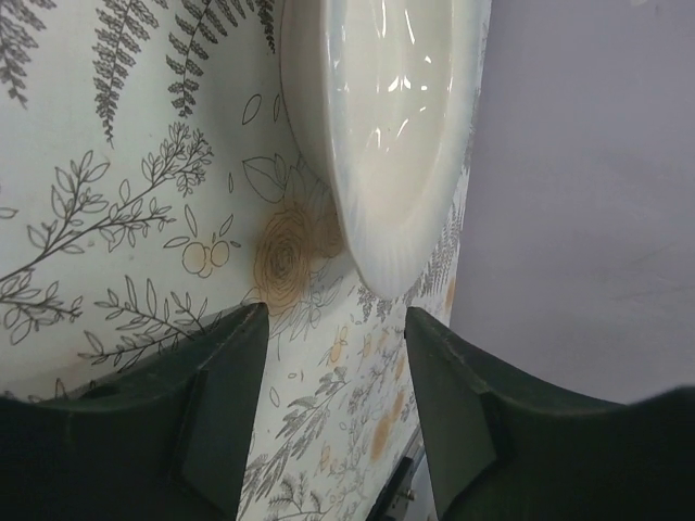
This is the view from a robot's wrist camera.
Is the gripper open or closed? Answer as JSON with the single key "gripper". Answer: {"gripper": "open"}
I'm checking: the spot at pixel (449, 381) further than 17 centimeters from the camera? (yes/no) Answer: no
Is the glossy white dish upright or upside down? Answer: The dish is upright, with its hollow side facing up.
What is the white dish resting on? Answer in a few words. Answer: a surface with a plant pattern
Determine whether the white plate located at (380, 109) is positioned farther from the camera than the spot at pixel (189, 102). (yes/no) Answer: yes
